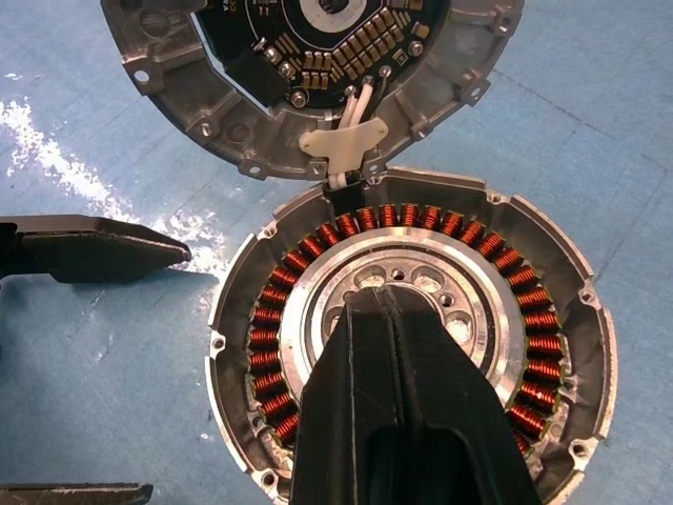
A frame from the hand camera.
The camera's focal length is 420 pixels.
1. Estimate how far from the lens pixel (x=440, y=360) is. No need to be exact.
about 7 centimeters
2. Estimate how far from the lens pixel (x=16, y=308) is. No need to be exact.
about 16 centimeters
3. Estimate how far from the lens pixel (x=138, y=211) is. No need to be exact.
about 18 centimeters
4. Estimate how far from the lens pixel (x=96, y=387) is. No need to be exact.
about 14 centimeters
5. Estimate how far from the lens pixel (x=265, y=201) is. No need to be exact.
about 17 centimeters
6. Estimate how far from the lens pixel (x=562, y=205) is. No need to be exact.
about 15 centimeters
